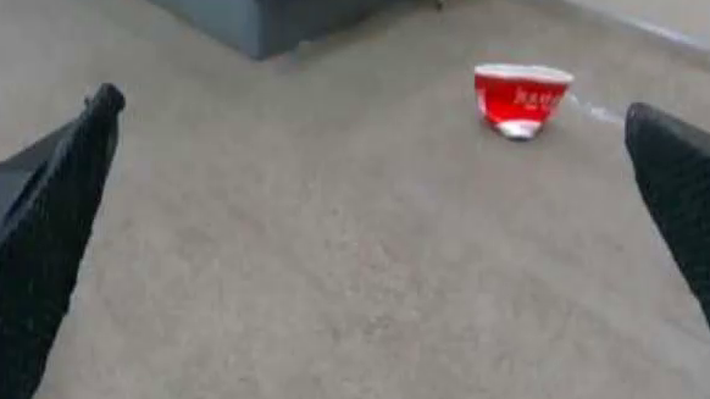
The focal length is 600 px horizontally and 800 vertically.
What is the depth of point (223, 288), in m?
0.688
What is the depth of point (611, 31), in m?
1.330
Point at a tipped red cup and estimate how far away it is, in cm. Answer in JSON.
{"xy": [522, 97], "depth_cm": 94.8}
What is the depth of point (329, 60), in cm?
114.1
